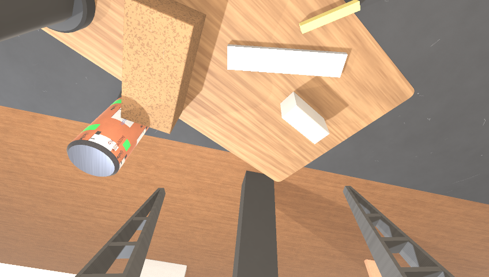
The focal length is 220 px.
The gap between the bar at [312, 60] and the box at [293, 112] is 3.0 cm.
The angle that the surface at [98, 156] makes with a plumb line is 90°.
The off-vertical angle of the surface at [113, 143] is 0°.
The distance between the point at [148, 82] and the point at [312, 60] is 21.6 cm.
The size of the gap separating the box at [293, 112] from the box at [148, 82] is 14.3 cm.
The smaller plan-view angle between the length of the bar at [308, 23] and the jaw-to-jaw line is 24°.
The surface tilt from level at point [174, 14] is 89°.
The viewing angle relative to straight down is 39°.
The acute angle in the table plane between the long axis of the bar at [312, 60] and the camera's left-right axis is 3°.
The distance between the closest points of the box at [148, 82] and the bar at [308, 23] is 11.8 cm.
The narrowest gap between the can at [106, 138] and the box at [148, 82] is 0.5 cm.
